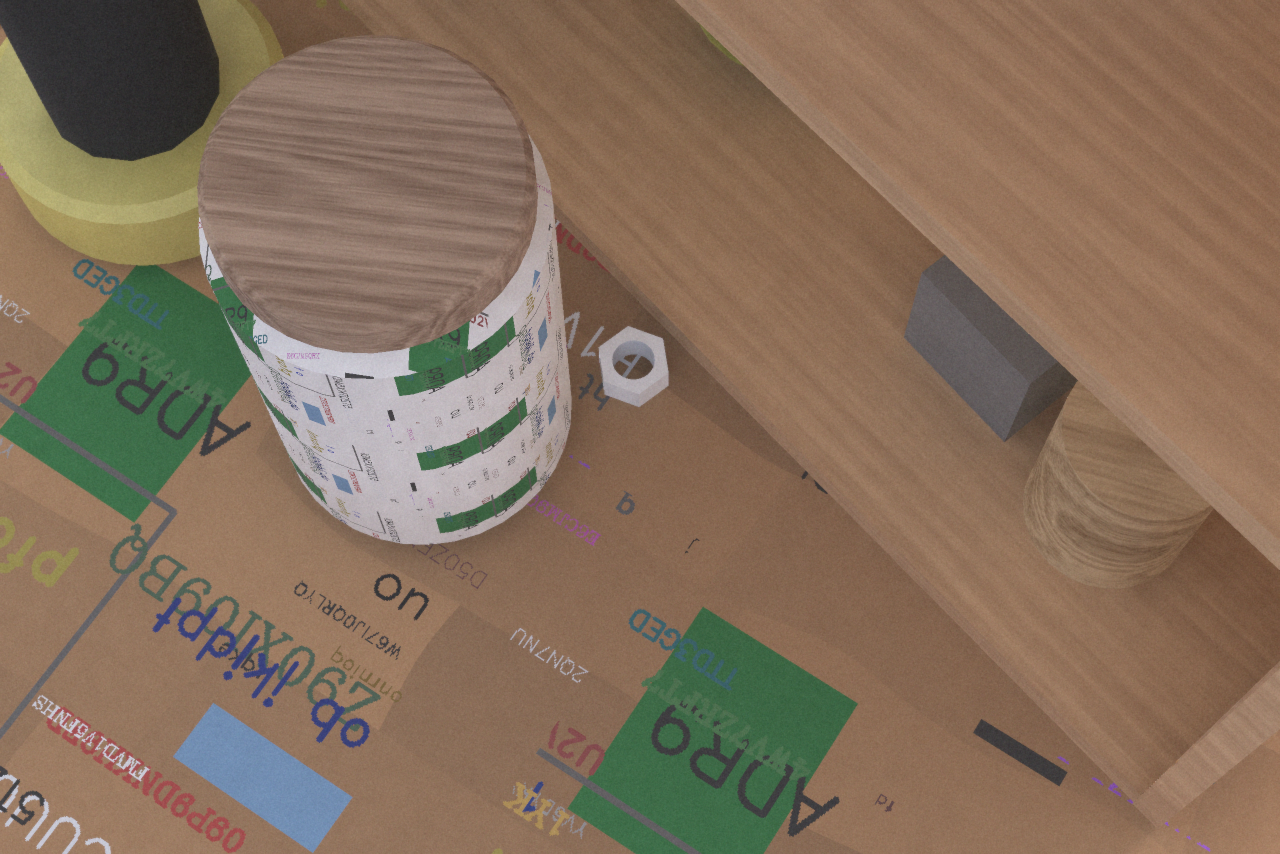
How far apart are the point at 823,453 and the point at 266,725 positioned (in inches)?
6.93

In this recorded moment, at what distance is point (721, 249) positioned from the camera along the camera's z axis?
0.614 m

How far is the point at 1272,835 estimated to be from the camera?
0.557m

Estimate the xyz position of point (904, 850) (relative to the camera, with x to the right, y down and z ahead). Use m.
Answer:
(0.072, 0.116, 0.556)

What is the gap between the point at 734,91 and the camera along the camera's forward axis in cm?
63.5

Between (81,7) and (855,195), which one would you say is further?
(855,195)

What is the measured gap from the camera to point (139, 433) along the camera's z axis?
0.603 meters

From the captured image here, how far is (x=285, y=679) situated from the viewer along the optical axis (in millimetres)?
575

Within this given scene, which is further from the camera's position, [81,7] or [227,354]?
[227,354]

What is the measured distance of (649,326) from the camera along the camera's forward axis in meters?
0.615

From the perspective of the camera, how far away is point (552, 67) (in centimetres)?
63.8

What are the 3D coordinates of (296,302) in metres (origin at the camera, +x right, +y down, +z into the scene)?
(-0.077, -0.028, 0.457)

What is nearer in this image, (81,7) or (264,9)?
(81,7)

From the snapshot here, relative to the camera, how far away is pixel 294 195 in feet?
1.532

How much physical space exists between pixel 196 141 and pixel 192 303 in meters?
0.051

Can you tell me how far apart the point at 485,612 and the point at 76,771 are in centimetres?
12.1

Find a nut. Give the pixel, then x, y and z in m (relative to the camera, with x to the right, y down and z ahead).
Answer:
(632, 346), at (-0.002, -0.024, 0.606)

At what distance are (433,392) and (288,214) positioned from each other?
0.180 feet
